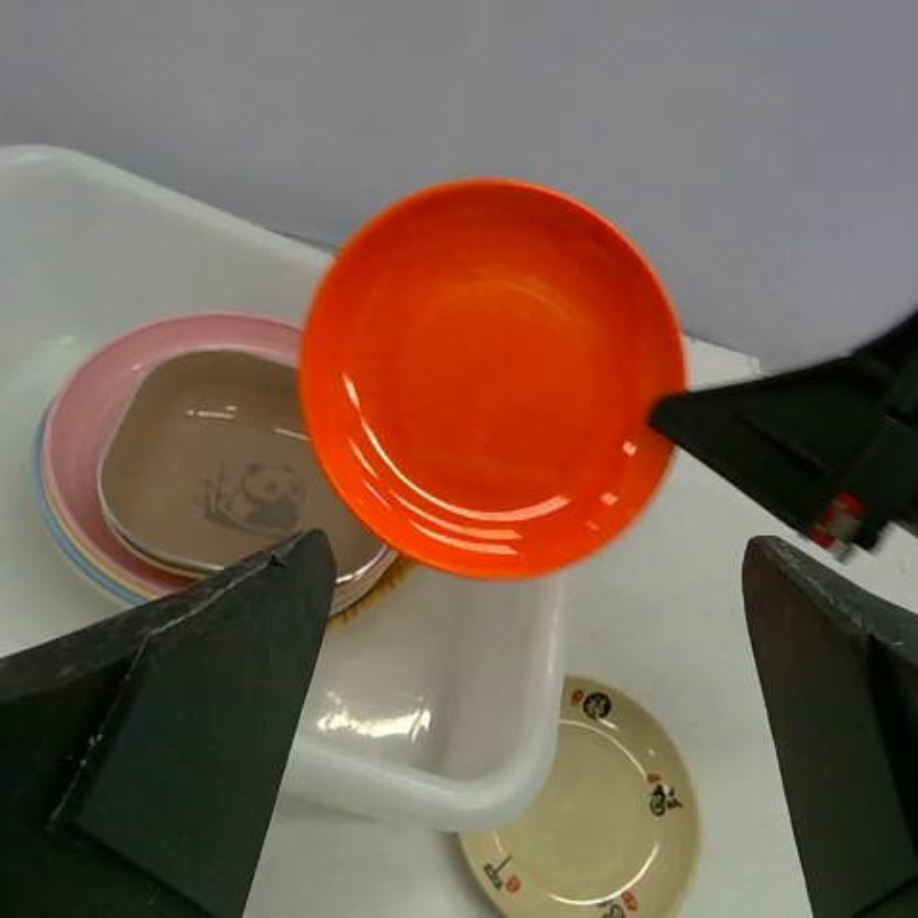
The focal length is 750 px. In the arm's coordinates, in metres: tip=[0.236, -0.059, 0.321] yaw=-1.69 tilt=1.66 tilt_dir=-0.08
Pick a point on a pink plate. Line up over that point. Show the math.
Pink plate: at (92, 400)
Where the gripper would land: below the image
Error right in the image ~ -0.173 m
Error up in the image ~ 0.209 m
Image right, in the arm's axes = (cos(yaw), sin(yaw)) = (cos(-1.69), sin(-1.69)) = (-0.119, -0.993)
Image up, in the arm's axes = (-sin(yaw), cos(yaw)) = (0.993, -0.119)
Move = error right * image right + error up * image up = -0.173 * (-0.119, -0.993) + 0.209 * (0.993, -0.119) = (0.228, 0.147) m
Target = tip + move = (0.236, -0.059) + (0.228, 0.147) = (0.464, 0.088) m
Distance to move = sqrt(0.228**2 + 0.147**2) = 0.271 m
Lined up to begin with (within 0.02 m)? 0.271 >= 0.02, so no
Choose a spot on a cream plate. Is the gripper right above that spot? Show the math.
Cream plate: at (603, 842)
Where the gripper would land: below the image
Error right in the image ~ 0.158 m
Error up in the image ~ 0.057 m
Image right, in the arm's axes = (cos(yaw), sin(yaw)) = (cos(-1.69), sin(-1.69)) = (-0.119, -0.993)
Image up, in the arm's axes = (-sin(yaw), cos(yaw)) = (0.993, -0.119)
Move = error right * image right + error up * image up = 0.158 * (-0.119, -0.993) + 0.057 * (0.993, -0.119) = (0.038, -0.164) m
Target = tip + move = (0.236, -0.059) + (0.038, -0.164) = (0.274, -0.223) m
Distance to move = sqrt(0.038**2 + (-0.164)**2) = 0.168 m
Lined up (within 0.02 m)? 0.168 >= 0.02, so no
